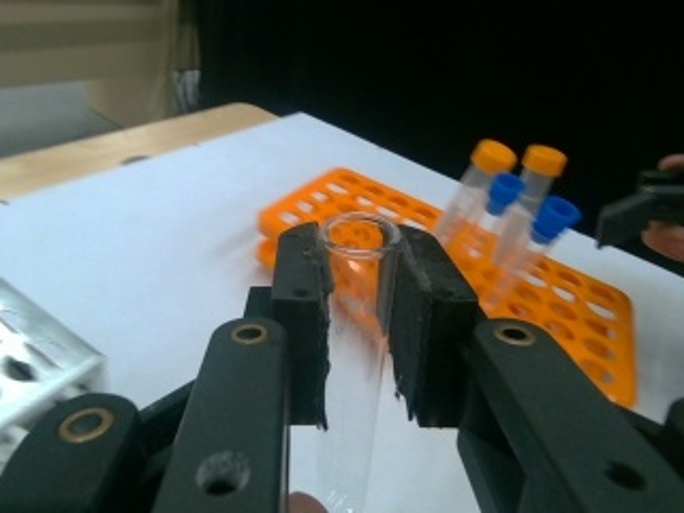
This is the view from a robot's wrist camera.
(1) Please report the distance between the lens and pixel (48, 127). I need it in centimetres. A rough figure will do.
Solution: 186 centimetres
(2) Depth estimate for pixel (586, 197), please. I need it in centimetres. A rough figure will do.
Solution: 105 centimetres
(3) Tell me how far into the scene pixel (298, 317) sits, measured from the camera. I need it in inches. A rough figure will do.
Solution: 3 inches
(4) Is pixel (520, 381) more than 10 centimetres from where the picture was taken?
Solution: nope
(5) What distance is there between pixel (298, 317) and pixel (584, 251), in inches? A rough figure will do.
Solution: 19 inches
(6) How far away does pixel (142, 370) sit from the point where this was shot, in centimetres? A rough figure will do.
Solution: 25 centimetres
